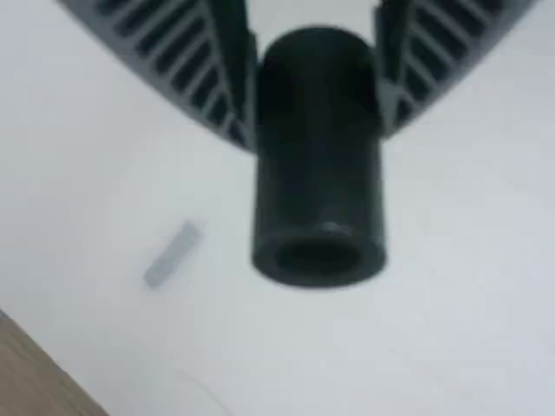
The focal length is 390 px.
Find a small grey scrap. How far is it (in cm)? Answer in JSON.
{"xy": [171, 253], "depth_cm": 25.7}
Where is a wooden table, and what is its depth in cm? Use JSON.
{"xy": [26, 373], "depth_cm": 25.6}
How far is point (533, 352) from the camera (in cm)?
29.5
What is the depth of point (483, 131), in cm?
26.9
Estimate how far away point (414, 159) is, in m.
0.266
